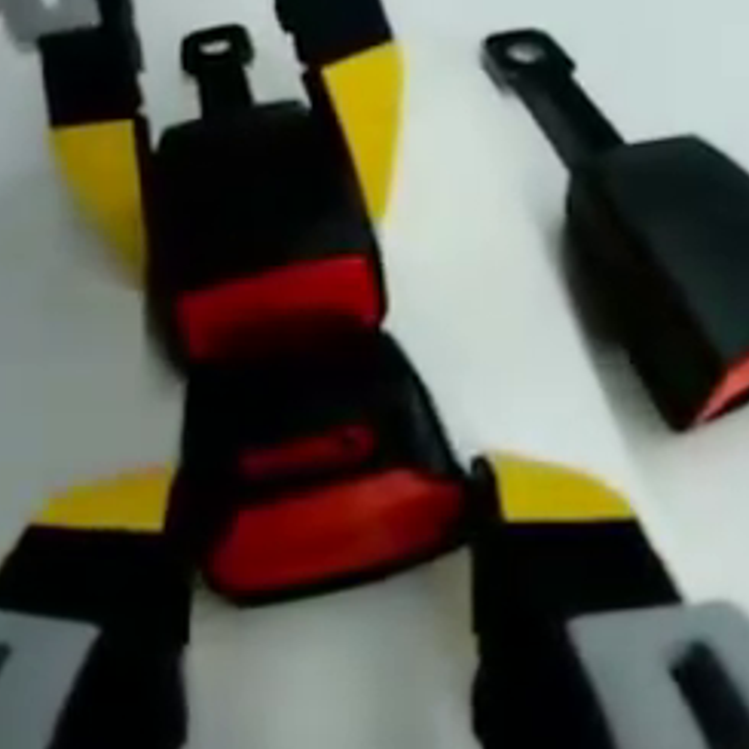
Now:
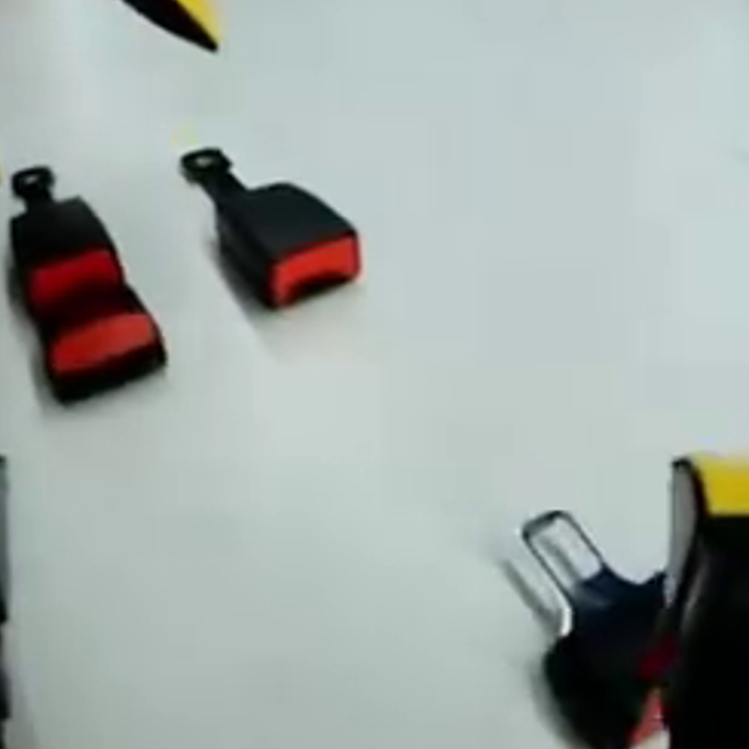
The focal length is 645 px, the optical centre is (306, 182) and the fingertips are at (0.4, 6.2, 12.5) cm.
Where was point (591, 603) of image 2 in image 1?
out of view
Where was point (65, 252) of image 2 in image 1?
[267, 259]
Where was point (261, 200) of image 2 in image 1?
[655, 170]
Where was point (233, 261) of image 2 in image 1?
[602, 291]
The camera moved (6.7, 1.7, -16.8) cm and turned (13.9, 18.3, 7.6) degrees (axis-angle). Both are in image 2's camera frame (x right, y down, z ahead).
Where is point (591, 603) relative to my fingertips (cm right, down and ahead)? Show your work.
Same point in image 1: out of view, so can't triangulate
Estimated depth ~ 14.8 cm
Right of the camera ~ 8.5 cm
Down from the camera ~ 12.5 cm
From the fingertips = (right, down, depth) - fingertips = (8.5, 12.5, 14.8) - (0.4, 6.2, 12.5) = (8.1, 6.3, 2.3) cm
Between the fingers? no
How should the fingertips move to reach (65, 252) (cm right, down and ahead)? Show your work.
Same point in image 1: (267, 259)
Lens distortion: small
Corrected for the turn = (267, 259) rotated by (-13.9, -18.3, -7.6) degrees = (62, 460)
Disparity in y = 460 - 252 = 208 px
Pixels from centre = 460 - 182 = 278 px
Depth = (focal length * move down - pixels from centre * move ahead) / disparity = (645 * 1.7 - 278 * (-16.8)) / 208 = (1096.5 - (-4670.4)) / 208 = 5766.9 / 208 = 27.7 cm
Right of the camera ~ -10.9 cm
Down from the camera ~ 3.2 cm
From the fingertips = (right, down, depth) - fingertips = (-10.9, 3.2, 27.7) - (0.4, 6.2, 12.5) = (-11.3, -3.0, 15.2) cm
Between the fingers? no
